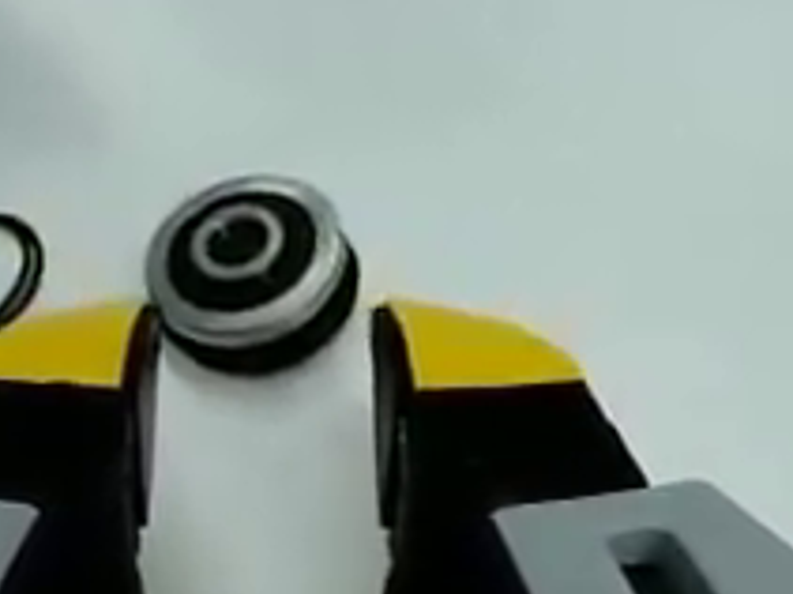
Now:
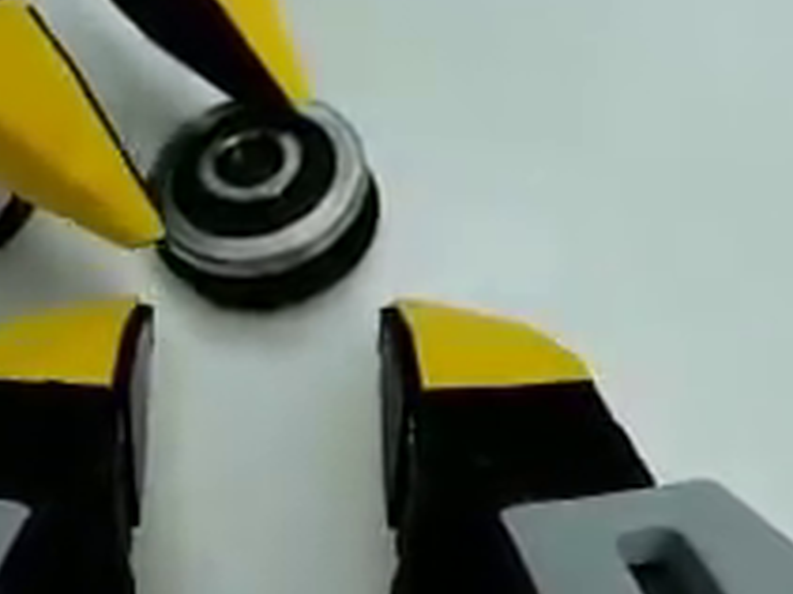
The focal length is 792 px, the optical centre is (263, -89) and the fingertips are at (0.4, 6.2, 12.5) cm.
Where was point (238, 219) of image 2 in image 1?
[228, 295]
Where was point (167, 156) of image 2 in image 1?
[160, 237]
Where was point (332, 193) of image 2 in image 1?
[314, 266]
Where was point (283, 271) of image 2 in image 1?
[271, 340]
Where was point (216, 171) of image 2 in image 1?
[205, 251]
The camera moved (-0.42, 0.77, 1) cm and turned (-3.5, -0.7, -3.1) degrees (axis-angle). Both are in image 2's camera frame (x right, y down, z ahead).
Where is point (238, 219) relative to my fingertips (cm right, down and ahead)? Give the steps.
In image 1: (228, 295)
Lens distortion: too large to triangulate
Estimated depth ≈ 13.1 cm
Right of the camera ≈ -0.4 cm
Down from the camera ≈ 5.4 cm
From the fingertips = (right, down, depth) - fingertips = (-0.4, 5.4, 13.1) - (0.4, 6.2, 12.5) = (-0.8, -0.8, 0.6) cm
Would the fingertips close on that exact spot? maybe
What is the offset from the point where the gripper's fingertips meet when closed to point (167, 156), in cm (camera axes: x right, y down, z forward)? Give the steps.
In image 1: (160, 237)
Lens distortion: too large to triangulate
Estimated depth ≈ 14.7 cm
Right of the camera ≈ -1.9 cm
Down from the camera ≈ 4.7 cm
From the fingertips = (right, down, depth) - fingertips = (-1.9, 4.7, 14.7) - (0.4, 6.2, 12.5) = (-2.3, -1.5, 2.2) cm
Would the fingertips close on that exact spot? no
